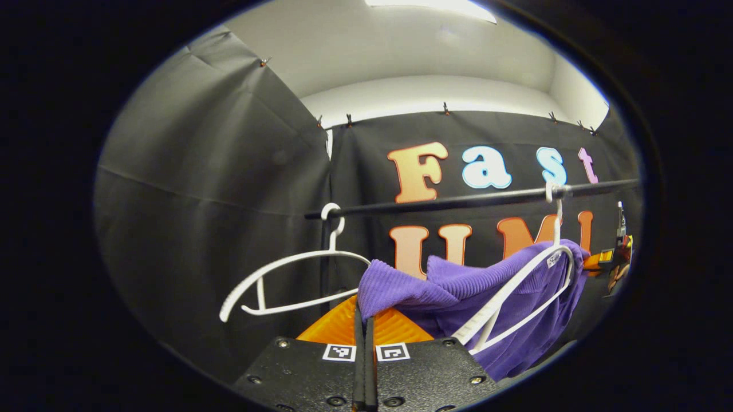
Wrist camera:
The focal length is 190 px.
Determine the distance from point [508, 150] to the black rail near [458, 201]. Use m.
Approximately 0.777 m.
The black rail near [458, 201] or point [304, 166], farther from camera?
Point [304, 166].
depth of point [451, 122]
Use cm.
Approximately 77.8 cm.
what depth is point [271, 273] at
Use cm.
Approximately 44.4 cm.
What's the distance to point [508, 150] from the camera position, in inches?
Approximately 24.9 in.
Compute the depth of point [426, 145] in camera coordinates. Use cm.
Approximately 80.4 cm.
